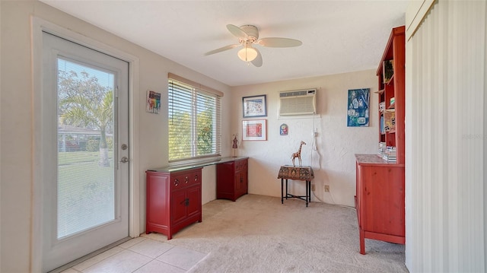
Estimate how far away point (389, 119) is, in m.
2.572
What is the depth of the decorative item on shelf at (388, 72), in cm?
242.4
